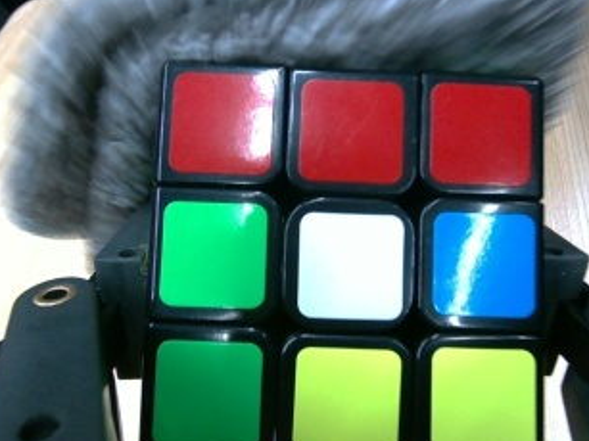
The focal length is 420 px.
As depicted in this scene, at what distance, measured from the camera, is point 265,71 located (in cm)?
7.2

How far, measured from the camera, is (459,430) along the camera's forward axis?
6.7 cm

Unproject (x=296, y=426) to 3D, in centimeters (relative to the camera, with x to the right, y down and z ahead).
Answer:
(0.0, 3.4, 6.8)

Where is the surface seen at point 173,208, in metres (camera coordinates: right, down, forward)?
(-0.021, -0.002, 0.071)

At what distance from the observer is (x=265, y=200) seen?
7.1cm

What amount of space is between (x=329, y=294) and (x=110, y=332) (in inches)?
1.49

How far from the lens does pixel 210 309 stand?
70 mm

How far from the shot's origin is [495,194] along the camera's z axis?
0.070 metres

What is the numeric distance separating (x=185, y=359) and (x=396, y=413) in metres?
0.036

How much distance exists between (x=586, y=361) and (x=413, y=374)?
2.8cm

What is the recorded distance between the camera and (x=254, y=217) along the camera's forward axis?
0.232 feet

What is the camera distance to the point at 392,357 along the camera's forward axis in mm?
68

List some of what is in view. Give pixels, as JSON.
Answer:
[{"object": "cloth", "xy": [98, 108]}]

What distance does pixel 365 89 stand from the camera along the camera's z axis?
70 mm

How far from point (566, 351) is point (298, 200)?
0.054 m
